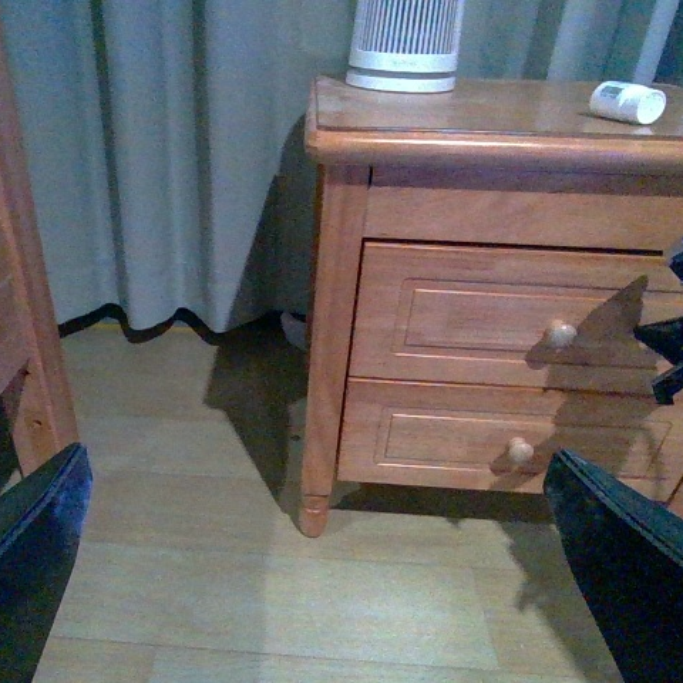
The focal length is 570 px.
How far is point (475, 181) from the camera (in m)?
0.447
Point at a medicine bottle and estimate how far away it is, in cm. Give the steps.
Position in the image: (628, 103)
Edges: (591, 96), (664, 108)
Size in the image = sqrt((664 - 591)^2 + (108 - 96)^2) = 74 px
Real size ≈ 6.1 cm
Depth = focal length * real size / size in the image = 570 * 6.1 / 74 = 47.0 cm
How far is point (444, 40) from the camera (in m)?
0.611
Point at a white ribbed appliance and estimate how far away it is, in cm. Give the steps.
Position in the image: (406, 41)
Edges: (351, 41), (459, 48)
Size in the image = sqrt((459 - 351)^2 + (48 - 41)^2) = 108 px
Real size ≈ 12.1 cm
Depth = focal length * real size / size in the image = 570 * 12.1 / 108 = 63.9 cm
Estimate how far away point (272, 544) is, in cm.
68.5
